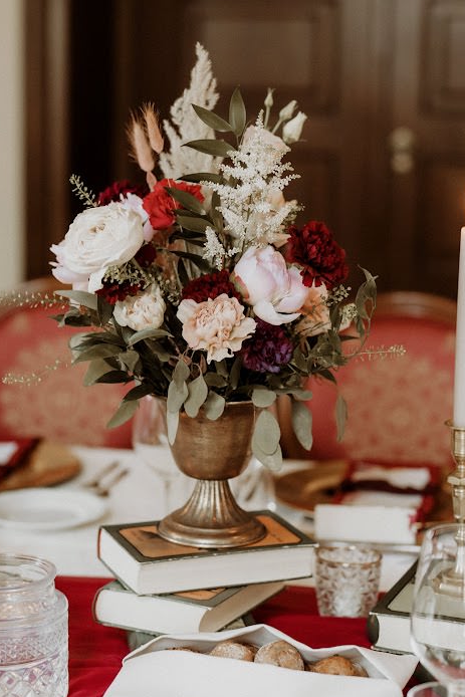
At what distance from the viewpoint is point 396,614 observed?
1085 mm

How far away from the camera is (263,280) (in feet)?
3.51

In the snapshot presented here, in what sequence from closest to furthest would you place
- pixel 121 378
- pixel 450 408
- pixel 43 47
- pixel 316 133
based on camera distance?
pixel 121 378 → pixel 450 408 → pixel 43 47 → pixel 316 133

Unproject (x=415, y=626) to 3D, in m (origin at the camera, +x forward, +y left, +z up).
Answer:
(0.83, -0.13, -0.20)

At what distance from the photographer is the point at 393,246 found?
12.7 ft

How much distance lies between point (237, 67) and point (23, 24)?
834 mm

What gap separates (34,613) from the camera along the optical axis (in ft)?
3.30

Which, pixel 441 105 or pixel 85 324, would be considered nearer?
pixel 85 324

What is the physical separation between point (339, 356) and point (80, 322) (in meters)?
0.26

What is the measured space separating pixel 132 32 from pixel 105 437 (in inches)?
81.0

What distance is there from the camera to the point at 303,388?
116cm

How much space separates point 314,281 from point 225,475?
0.75ft

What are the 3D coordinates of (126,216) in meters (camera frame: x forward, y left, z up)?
(1.08, 0.10, 0.12)

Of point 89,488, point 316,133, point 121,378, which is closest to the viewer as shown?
point 121,378

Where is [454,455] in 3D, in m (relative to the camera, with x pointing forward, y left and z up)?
(1.10, -0.21, -0.10)

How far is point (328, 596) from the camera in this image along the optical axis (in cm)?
123

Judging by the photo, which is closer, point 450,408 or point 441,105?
point 450,408

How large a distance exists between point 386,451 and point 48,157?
5.23ft

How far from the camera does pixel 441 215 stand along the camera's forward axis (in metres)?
3.83

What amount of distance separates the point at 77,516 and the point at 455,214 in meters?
2.54

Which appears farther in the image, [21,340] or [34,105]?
[34,105]

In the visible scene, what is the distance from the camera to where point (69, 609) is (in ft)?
4.03

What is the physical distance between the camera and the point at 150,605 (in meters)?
1.12
